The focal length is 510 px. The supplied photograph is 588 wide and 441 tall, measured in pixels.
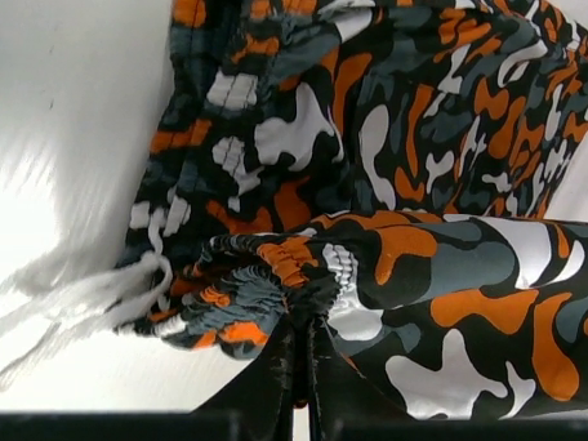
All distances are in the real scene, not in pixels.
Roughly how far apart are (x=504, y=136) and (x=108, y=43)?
33.5 cm

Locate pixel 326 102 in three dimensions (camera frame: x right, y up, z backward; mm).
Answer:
(16, 57, -252)

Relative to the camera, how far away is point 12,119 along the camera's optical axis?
7.09 inches

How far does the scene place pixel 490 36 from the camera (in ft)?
1.075

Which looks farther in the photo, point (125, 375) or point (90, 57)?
point (125, 375)

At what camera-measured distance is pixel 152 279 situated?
9.43 inches

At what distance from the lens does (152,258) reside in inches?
9.07

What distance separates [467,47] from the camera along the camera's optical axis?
32.3 centimetres

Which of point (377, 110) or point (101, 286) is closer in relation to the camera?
point (101, 286)

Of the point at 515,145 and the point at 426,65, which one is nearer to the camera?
the point at 426,65

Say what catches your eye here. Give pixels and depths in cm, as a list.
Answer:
- gathered waistband [283, 268]: 14.5 cm

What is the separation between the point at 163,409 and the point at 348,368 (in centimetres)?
22.3

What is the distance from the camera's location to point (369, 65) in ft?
0.922

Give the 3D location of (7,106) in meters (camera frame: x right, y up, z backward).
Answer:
(-0.099, 0.039, -0.178)

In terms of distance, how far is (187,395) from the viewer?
0.974 feet

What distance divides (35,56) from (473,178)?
33.7cm

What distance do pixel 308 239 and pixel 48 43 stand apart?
0.369 feet

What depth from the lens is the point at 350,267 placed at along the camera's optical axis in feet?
0.511
